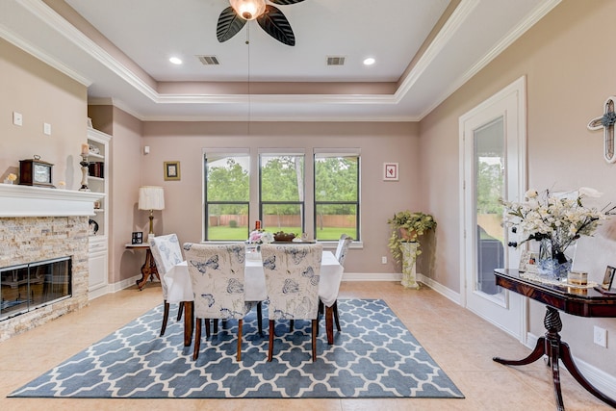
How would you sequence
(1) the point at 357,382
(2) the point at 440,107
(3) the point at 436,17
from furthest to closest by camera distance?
(2) the point at 440,107 > (3) the point at 436,17 > (1) the point at 357,382

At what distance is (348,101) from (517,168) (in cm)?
250

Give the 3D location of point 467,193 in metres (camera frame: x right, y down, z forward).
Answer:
(2.00, -0.14, 3.49)

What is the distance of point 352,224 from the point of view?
5.07 metres

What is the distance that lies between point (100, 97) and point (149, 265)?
2640 mm

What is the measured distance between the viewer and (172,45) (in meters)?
3.43

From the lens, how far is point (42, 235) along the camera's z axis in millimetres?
3094

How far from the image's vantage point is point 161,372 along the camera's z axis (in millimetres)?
2164

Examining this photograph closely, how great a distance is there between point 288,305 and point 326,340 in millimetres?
674

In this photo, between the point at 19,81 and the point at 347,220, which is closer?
the point at 19,81

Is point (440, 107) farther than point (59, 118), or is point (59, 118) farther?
point (440, 107)

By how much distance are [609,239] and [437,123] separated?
2.90 metres

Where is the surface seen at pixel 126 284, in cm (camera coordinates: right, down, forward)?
(-293, 128, 450)

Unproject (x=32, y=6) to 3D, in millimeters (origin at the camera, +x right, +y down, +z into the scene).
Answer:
(-2387, -1725, 2408)

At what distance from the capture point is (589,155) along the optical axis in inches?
78.0

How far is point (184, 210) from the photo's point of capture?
4.94 m

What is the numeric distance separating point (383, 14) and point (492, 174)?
2.06 metres

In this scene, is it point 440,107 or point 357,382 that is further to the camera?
point 440,107

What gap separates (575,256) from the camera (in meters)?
1.98

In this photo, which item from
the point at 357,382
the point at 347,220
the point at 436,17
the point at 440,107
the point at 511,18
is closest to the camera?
the point at 357,382

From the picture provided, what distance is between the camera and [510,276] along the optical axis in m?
2.05

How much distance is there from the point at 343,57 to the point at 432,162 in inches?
84.4

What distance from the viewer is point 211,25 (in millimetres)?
3066
